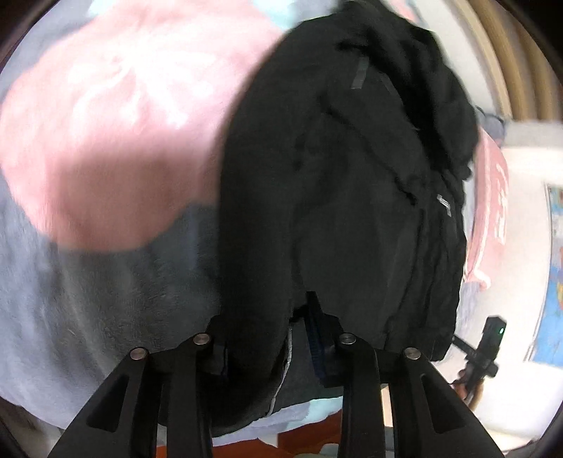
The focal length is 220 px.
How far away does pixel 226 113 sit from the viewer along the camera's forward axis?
0.321 feet

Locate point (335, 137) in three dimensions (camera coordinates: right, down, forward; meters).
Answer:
(0.040, -0.072, 0.135)

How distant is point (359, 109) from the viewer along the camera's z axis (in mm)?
141

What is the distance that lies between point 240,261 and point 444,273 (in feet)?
1.157

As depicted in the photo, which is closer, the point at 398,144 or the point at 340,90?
the point at 340,90

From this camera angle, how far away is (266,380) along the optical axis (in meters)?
0.080

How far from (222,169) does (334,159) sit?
0.251 feet

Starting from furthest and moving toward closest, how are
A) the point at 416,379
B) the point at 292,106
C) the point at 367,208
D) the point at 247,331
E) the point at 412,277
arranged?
the point at 412,277, the point at 367,208, the point at 292,106, the point at 247,331, the point at 416,379

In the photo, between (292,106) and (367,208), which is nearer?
(292,106)

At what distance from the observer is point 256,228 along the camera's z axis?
0.095 m

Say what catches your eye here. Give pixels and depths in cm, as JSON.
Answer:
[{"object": "hood", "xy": [422, 88], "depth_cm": 16.4}]

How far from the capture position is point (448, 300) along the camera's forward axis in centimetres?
30.4

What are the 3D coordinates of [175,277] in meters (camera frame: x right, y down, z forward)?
(-0.050, 0.018, 0.097)

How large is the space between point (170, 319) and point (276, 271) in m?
0.059

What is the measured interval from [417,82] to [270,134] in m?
0.220

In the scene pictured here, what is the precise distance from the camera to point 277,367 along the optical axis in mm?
87

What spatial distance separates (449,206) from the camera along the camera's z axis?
28.7 centimetres

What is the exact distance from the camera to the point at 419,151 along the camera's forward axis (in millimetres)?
210
